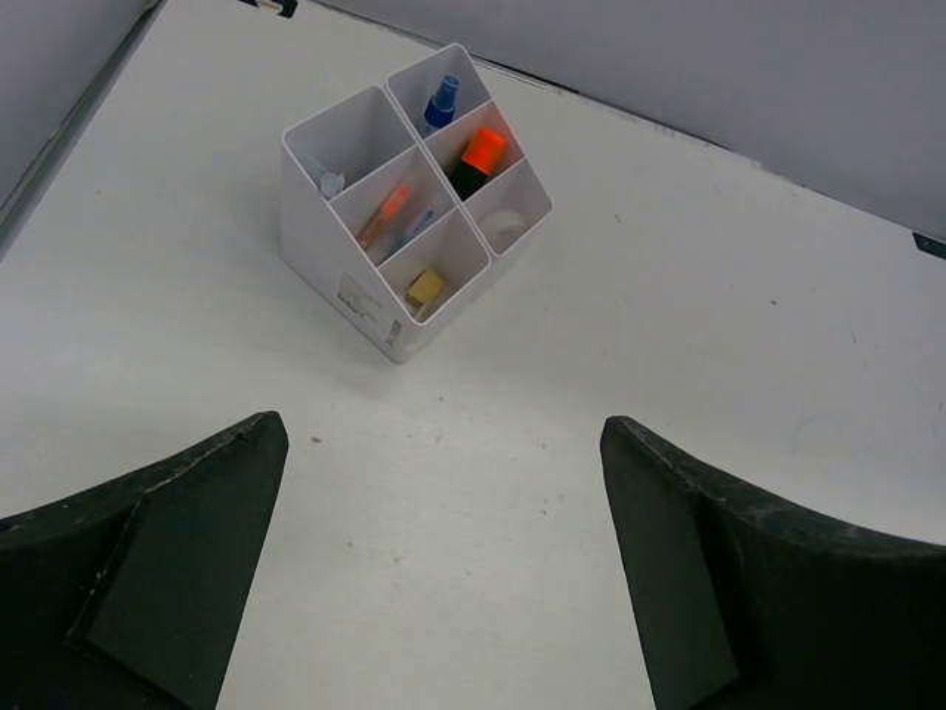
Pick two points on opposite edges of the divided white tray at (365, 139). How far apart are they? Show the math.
Actual size ~ 21.6 cm
Edge pixels: (299, 272), (519, 145)
Apparent size = sqrt((519 - 299)**2 + (272 - 145)**2) = 254 px
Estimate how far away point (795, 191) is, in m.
0.765
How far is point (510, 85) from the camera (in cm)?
68.1
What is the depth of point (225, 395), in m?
0.426
